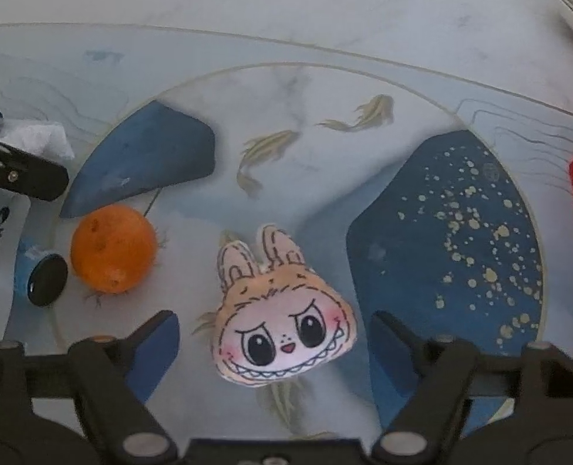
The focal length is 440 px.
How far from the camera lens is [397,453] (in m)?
0.055

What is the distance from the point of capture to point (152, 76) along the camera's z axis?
10.35 inches

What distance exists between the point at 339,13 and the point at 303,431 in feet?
0.986

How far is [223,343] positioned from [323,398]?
4.5cm

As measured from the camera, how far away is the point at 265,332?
145 millimetres

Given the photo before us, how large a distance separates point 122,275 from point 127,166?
3.20 inches

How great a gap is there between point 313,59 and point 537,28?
0.246 meters

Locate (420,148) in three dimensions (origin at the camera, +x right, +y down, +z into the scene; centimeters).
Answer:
(7.5, -4.7, 23.4)

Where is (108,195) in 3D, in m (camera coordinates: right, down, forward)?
(-0.090, -0.018, 0.208)

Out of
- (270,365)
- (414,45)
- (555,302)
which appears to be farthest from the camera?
(414,45)

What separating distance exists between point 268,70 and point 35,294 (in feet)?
0.636

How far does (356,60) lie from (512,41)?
0.523 ft

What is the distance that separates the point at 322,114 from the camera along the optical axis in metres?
0.245

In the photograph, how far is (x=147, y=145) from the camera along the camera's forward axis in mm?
228

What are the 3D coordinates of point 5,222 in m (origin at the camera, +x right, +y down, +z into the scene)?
(-0.114, -0.003, 0.152)

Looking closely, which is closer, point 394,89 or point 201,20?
point 394,89

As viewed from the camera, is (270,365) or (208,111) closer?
(270,365)

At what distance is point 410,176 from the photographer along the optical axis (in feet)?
0.729

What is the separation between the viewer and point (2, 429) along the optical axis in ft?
0.172

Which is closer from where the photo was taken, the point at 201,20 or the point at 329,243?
the point at 329,243

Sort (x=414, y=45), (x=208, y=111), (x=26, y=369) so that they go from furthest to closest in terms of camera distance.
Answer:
(x=414, y=45)
(x=208, y=111)
(x=26, y=369)

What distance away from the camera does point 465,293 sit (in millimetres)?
185

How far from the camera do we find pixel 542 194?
0.220 metres
